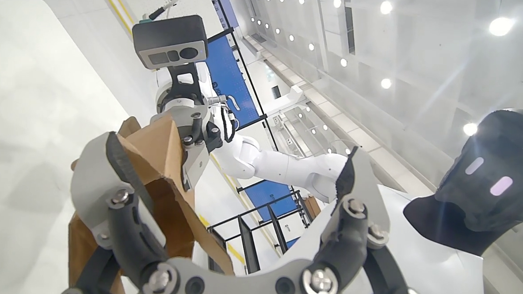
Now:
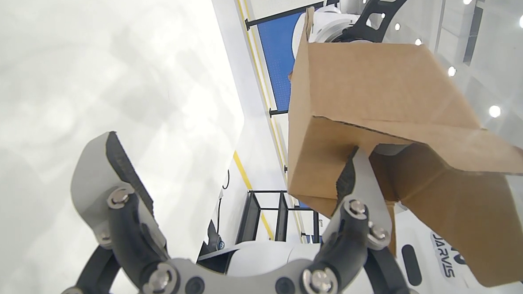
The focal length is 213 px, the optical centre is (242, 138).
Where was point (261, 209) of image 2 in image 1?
[225, 241]
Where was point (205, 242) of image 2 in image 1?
out of view
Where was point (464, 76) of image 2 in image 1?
[354, 63]
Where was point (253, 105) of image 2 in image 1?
hidden
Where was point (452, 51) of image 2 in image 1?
[339, 46]
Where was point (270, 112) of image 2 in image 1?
hidden
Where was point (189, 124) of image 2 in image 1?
hidden
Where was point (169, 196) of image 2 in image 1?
hidden
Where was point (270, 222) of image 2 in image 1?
[239, 249]
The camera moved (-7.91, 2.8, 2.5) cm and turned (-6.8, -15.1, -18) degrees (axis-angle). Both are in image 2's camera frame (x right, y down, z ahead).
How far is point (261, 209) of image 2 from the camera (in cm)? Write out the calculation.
Match in image 1: (225, 241)
Lens distortion: small
Corrected for the turn = (225, 241) rotated by (6.8, 15.1, 18) degrees = (254, 210)
Disparity in x = 254 - 261 = -7 px, too small to triangulate
Depth by eye ≈ 259.3 cm
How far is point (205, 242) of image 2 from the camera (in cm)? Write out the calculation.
Match in image 1: out of view, so can't triangulate
Depth by eye ≈ 92.0 cm
